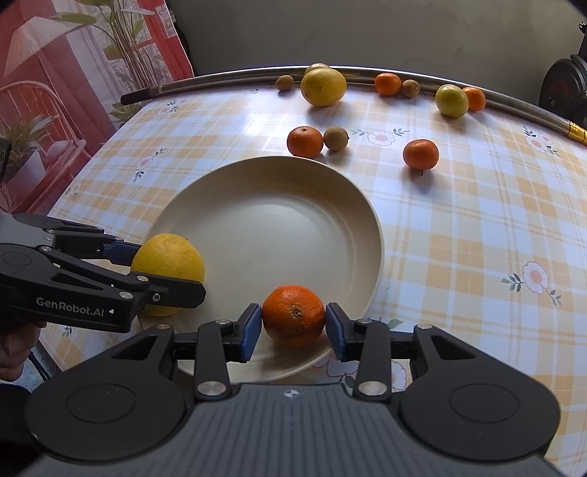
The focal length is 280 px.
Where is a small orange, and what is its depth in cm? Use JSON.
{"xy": [294, 320], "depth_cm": 13.4}
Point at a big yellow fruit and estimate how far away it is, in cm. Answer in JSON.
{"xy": [323, 86], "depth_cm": 30.5}
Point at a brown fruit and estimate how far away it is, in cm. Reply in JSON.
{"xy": [335, 136], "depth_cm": 26.7}
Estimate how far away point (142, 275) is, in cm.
14.5
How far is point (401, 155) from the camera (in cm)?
26.4
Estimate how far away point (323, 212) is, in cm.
23.1
